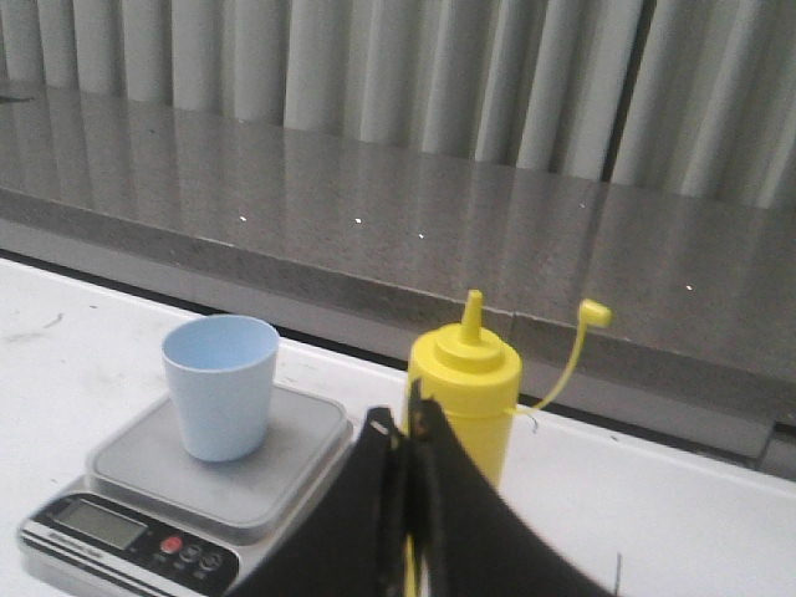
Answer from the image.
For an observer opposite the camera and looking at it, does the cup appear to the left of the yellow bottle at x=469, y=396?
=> No
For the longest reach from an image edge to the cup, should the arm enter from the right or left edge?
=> Right
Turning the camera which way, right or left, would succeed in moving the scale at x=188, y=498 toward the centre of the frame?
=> Left
